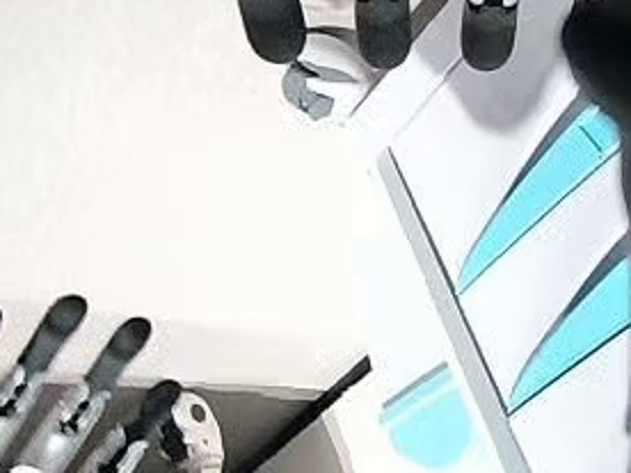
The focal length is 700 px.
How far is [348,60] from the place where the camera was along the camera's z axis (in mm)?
825

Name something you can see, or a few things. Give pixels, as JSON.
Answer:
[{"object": "drawers", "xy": [552, 193]}]

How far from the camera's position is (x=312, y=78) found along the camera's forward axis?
816mm

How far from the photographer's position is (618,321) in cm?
45.4

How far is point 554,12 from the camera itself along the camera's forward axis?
1.861 feet
